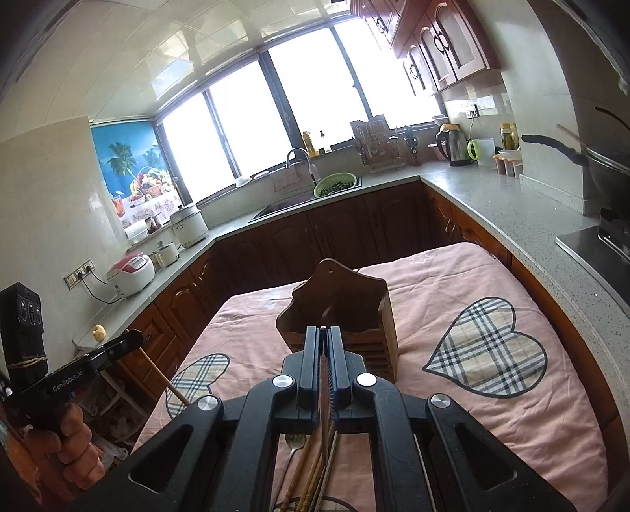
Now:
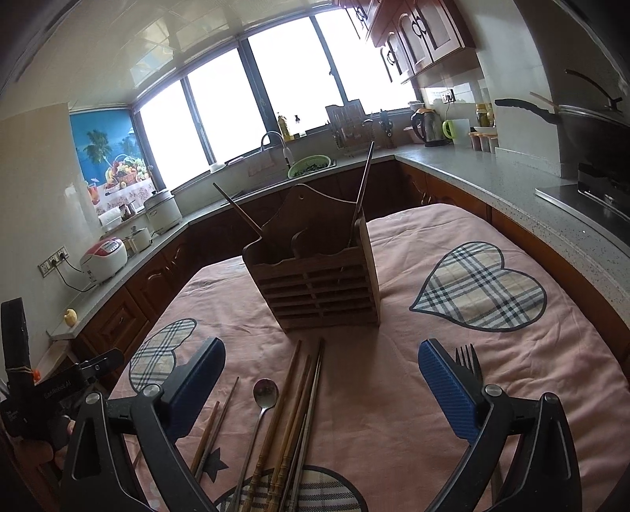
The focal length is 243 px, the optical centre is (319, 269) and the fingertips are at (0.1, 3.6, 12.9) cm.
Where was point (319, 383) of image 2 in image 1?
[340, 434]
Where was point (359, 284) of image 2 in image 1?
[379, 355]
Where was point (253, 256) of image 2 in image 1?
[286, 324]
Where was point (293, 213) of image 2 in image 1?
[323, 283]
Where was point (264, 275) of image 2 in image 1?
[295, 341]
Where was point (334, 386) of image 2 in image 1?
[352, 436]
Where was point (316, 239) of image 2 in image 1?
[344, 308]
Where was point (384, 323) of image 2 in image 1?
[399, 381]
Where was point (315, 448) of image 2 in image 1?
[334, 483]
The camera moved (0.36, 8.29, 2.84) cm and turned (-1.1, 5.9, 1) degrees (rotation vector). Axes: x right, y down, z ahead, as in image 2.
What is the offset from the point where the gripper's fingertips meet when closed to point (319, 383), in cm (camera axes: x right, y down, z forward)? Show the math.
Match in image 1: (340, 434)
Lens distortion: too large to triangulate
Depth by eye ≈ 23.8 cm
Right of the camera ≈ 0.0 cm
Down from the camera ≈ 12.1 cm
From the fingertips = (right, down, depth) − fingertips = (0.0, 12.1, 23.8) − (0.1, 3.6, 12.9) = (-0.1, 8.5, 10.9) cm
Would the fingertips close on that exact spot? no
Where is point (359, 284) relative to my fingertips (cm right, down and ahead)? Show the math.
Match in image 1: (379, 355)
Lens distortion: too large to triangulate
Depth by eye ≈ 25.9 cm
Right of the camera = (x − centre x) × depth ÷ focal length = (359 − 319) × 25.9 ÷ 243 = 4.3 cm
Down from the camera = (y − centre y) × depth ÷ focal length = (284 − 269) × 25.9 ÷ 243 = 1.6 cm
From the fingertips = (right, down, depth) − fingertips = (4.3, 1.6, 25.9) − (0.1, 3.6, 12.9) = (4.2, -2.0, 13.0) cm
Would the fingertips close on that exact spot? no
